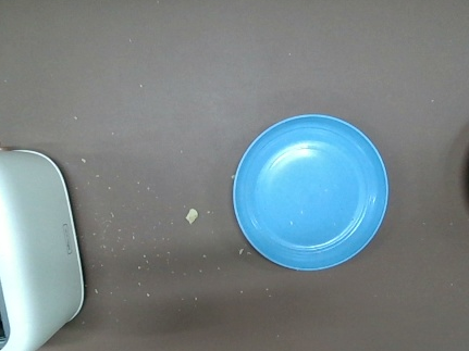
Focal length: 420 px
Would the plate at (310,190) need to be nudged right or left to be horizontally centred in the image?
Left
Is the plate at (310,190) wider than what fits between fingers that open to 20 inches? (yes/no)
No
